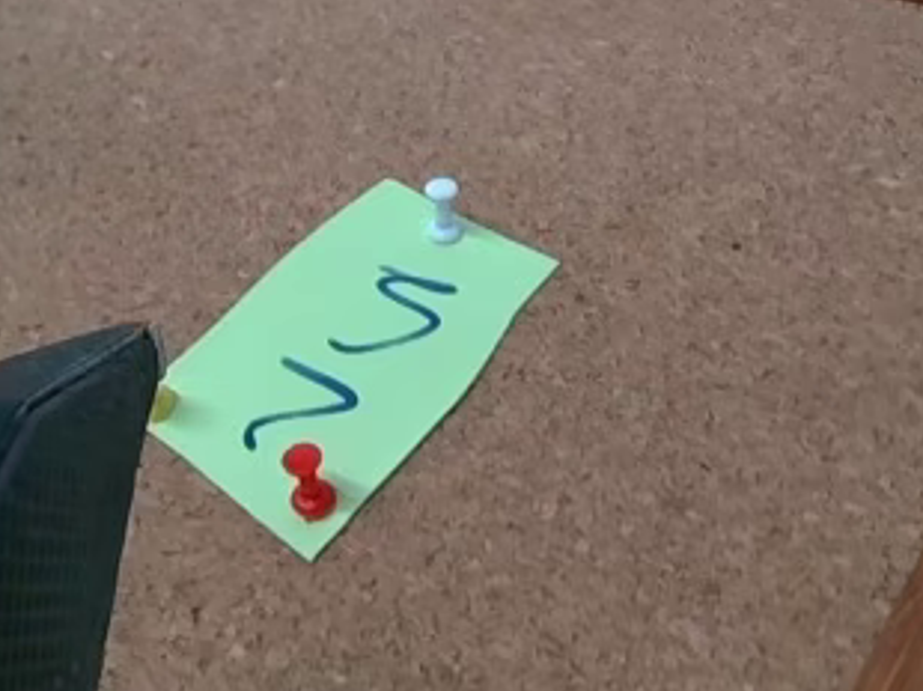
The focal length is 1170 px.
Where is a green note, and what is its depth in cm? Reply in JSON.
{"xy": [355, 361], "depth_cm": 22.0}
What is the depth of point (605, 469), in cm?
19.7
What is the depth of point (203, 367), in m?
0.225
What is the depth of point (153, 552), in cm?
19.7
